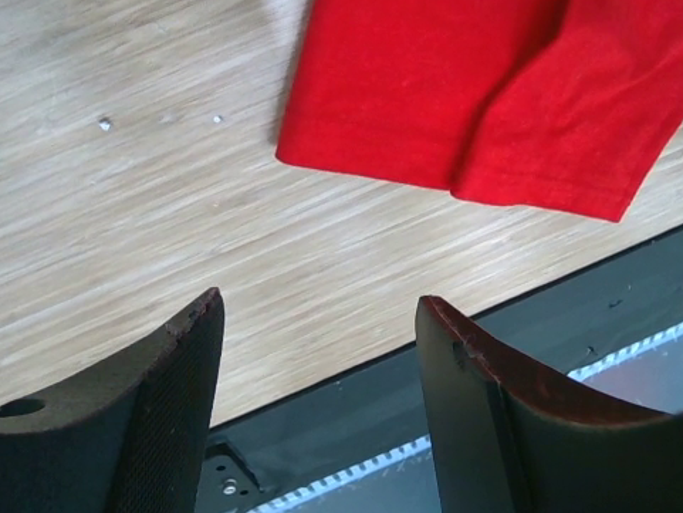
Calculate the distance from the spot at pixel x=615, y=166 to the spot at pixel x=530, y=361. (Unit: centimeters)
Answer:
24.8 centimeters
Calculate the distance from the spot at pixel x=665, y=395 to the spot at pixel x=551, y=100. (Unit: centimeters)
Answer:
37.3 centimeters
Calculate the distance from the spot at pixel x=665, y=93 to the spot at pixel x=679, y=294. (Unit: centimeters)
Answer:
19.1 centimeters
For this image, is the spot at pixel x=551, y=100 less than 15 centimeters away from the camera? (yes/no)
Answer:
No
Give the depth of the spot at pixel x=665, y=93 relative to the camera. (Unit: centimeters)
Answer:
28.7 centimeters
